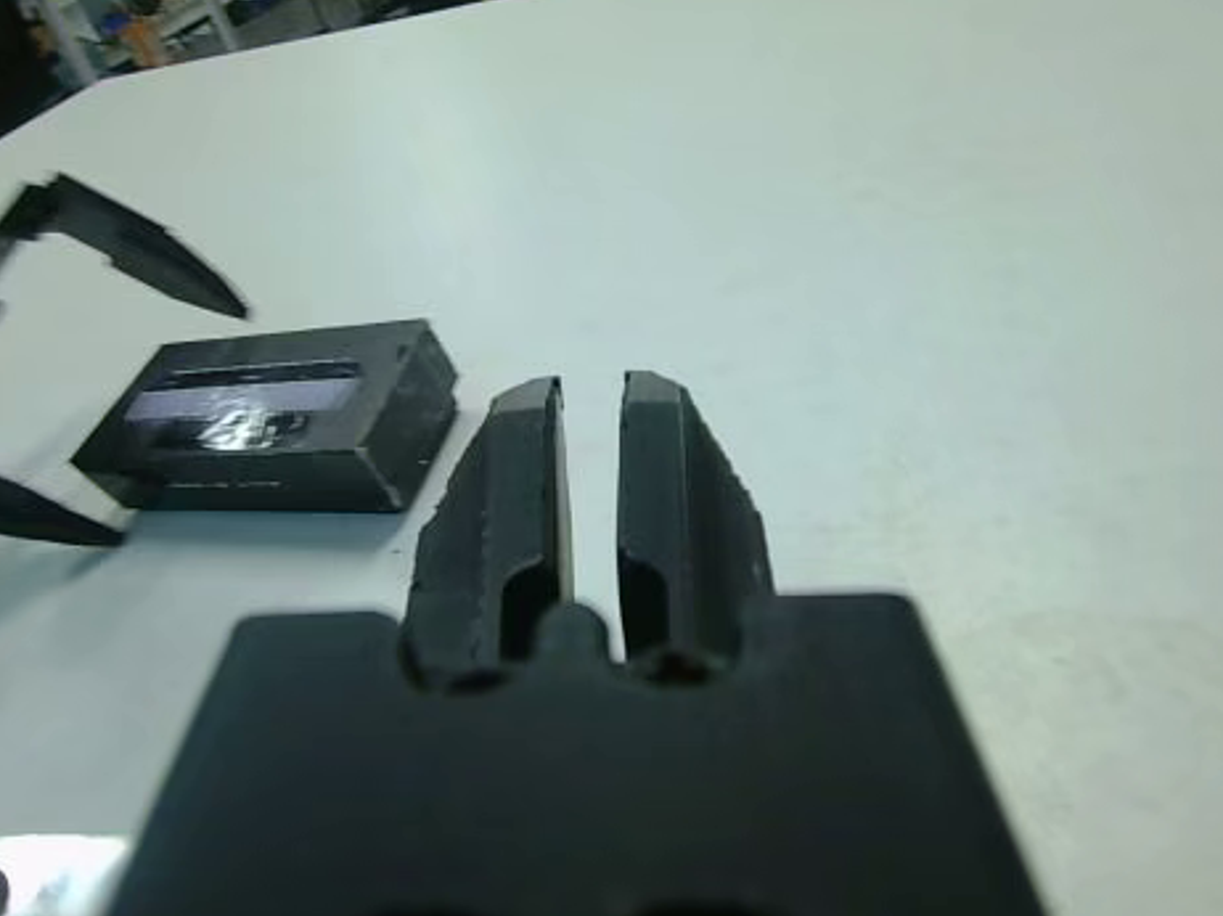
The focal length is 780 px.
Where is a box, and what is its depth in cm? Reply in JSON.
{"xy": [305, 422], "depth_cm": 22.9}
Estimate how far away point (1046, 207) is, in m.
0.264
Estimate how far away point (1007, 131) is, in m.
0.308
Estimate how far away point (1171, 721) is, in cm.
14.0
